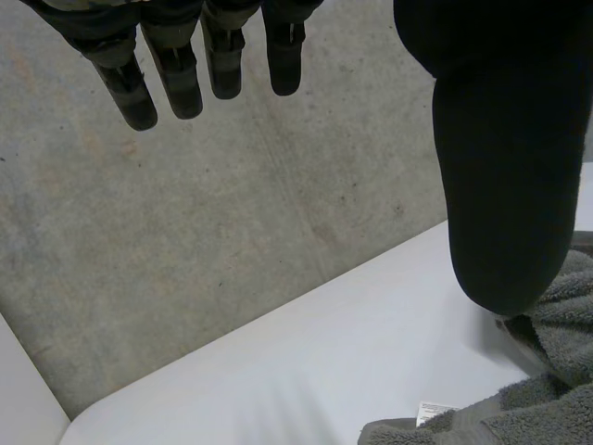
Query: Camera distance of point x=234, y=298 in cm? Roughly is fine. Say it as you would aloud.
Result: seventy-four centimetres
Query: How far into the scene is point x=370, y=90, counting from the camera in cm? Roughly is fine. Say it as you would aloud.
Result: seventy-seven centimetres
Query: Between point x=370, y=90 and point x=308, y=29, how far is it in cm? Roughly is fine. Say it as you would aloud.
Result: eighteen centimetres
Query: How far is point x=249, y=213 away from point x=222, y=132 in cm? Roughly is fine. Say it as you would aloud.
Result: seventeen centimetres
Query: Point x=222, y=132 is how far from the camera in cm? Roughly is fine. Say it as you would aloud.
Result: seventy centimetres
